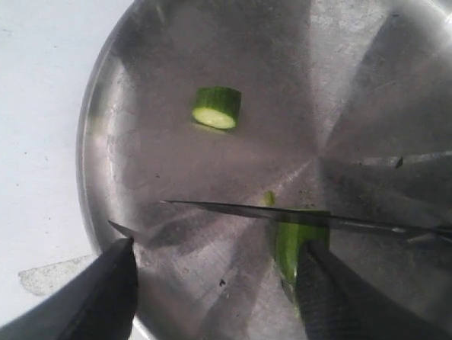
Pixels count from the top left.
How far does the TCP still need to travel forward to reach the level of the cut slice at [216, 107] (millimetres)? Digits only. 65
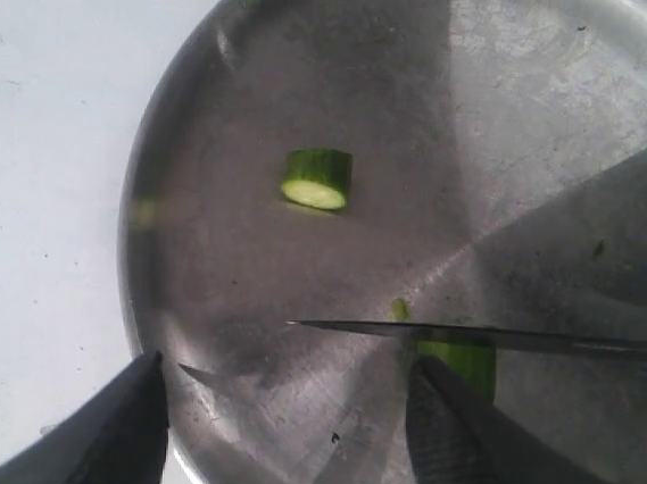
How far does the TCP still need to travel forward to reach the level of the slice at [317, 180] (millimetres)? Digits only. 66
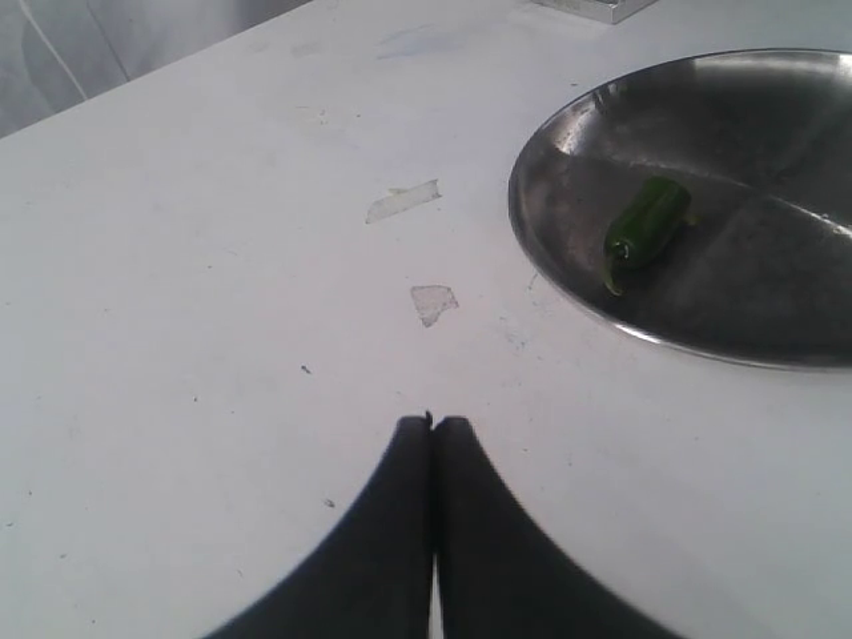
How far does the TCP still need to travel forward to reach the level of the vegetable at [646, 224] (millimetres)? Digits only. 196
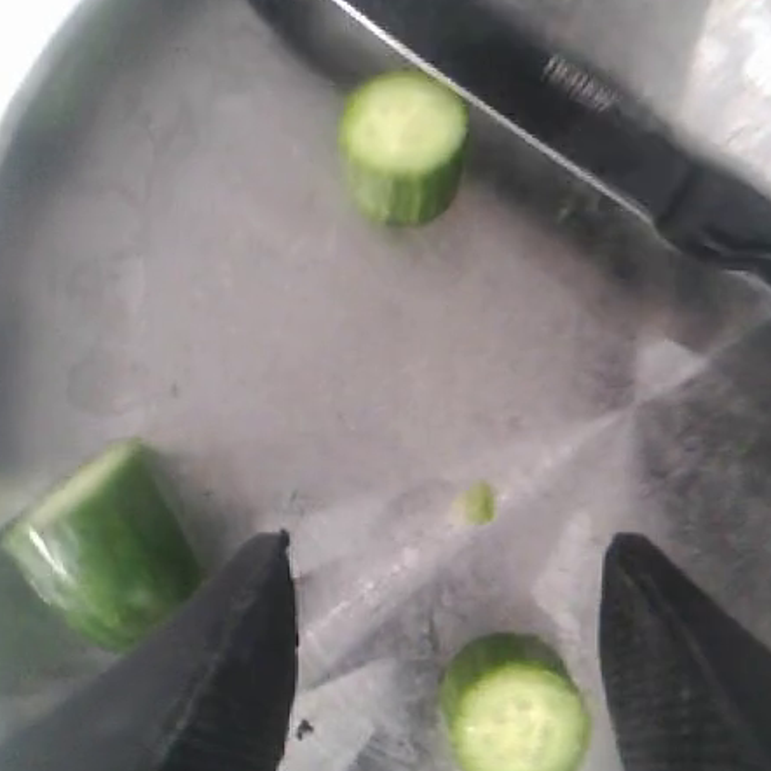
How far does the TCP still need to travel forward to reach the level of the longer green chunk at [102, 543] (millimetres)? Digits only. 15
